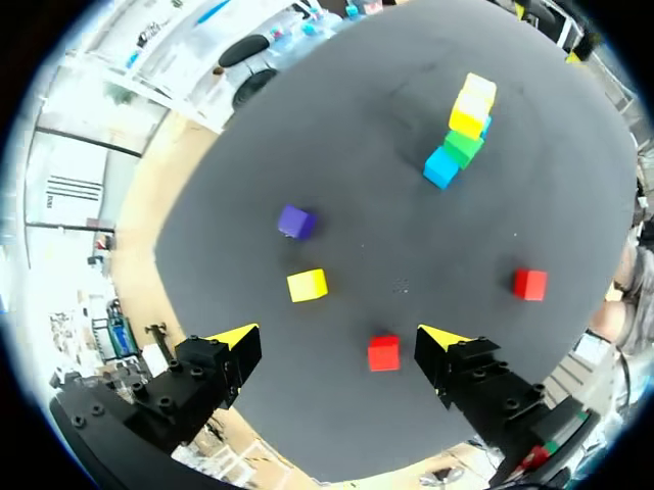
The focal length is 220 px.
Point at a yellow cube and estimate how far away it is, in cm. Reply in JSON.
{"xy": [308, 285], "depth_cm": 22.9}
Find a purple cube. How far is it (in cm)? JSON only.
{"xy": [294, 221], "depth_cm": 23.7}
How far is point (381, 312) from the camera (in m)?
0.233
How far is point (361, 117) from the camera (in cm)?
24.8
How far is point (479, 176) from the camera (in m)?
0.201
